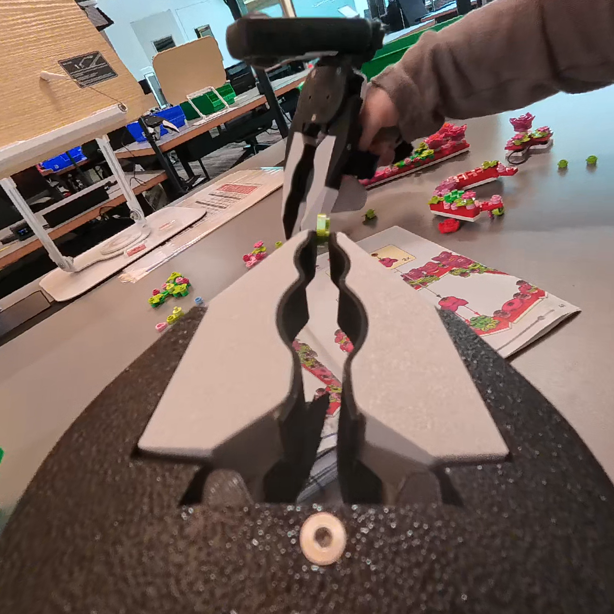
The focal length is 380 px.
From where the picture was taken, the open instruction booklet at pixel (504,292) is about 8.8 in away.
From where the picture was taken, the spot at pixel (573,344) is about 7.2 in away.
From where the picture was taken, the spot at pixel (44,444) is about 10.7 in away.
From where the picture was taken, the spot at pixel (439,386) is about 3.0 in away.
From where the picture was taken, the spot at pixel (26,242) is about 58.2 in away.
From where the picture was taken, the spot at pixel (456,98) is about 11.8 in away.
